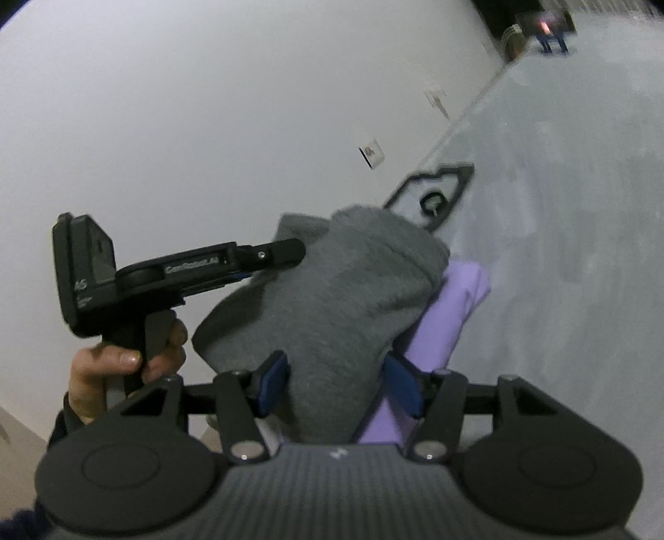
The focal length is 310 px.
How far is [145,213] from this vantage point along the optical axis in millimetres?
722

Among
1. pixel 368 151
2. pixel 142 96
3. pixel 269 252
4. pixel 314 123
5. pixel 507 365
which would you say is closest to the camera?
pixel 507 365

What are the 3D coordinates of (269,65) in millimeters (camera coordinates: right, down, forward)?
(-206, -663, 821)

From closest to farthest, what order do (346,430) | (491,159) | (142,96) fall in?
1. (346,430)
2. (491,159)
3. (142,96)

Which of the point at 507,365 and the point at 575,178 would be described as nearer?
the point at 507,365

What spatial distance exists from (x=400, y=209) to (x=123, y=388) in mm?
326

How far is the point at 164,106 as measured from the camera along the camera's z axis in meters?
0.687

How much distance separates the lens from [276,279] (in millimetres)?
222

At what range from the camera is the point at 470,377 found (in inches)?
6.68

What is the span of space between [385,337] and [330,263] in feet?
0.218

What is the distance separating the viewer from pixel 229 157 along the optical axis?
2.703 feet

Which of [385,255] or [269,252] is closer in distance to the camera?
[385,255]

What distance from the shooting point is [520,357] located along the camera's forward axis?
0.160 m

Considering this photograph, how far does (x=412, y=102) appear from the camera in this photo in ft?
3.791

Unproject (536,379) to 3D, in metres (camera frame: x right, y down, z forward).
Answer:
(0.122, 0.064, 0.145)

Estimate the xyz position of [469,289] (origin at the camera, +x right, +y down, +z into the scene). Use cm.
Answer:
(9.6, 1.3, 20.0)

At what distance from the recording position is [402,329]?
6.86 inches

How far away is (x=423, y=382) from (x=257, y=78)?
100.1 cm

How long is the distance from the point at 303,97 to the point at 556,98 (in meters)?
0.790

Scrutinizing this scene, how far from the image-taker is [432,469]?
0.152 ft

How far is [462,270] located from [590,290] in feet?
0.327

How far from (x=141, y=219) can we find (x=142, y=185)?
0.307 ft

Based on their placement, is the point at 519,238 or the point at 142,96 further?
the point at 142,96
